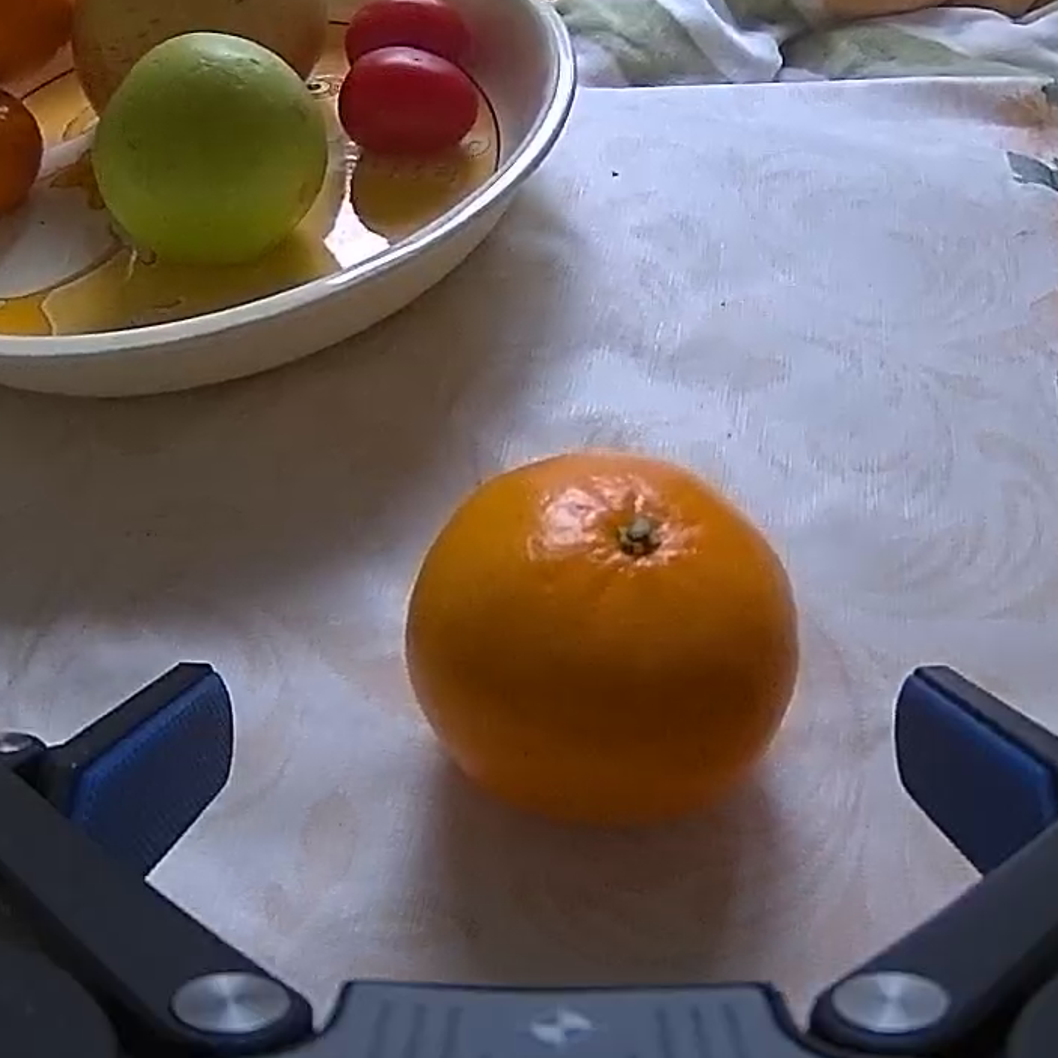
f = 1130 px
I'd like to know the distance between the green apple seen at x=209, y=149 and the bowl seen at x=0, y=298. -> 0.074 m.
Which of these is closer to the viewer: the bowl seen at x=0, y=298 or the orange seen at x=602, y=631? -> The orange.
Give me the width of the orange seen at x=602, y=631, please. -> 0.057 m.
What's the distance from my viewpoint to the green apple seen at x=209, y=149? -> 0.223 m.
